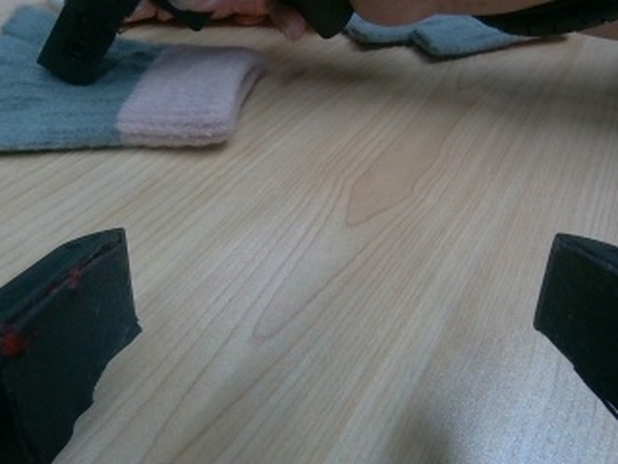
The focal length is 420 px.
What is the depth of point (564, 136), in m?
0.209
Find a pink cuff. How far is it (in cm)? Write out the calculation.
Pixel: (186, 101)
Opposite edges: (128, 96), (246, 96)
Size in the image = 246 − 128 = 118 px
Real size ≈ 5.6 cm
Distance = focal length × real size / size in the image = 420 × 5.6 / 118 = 19.9 cm
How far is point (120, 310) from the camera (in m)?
0.085
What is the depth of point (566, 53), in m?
0.274
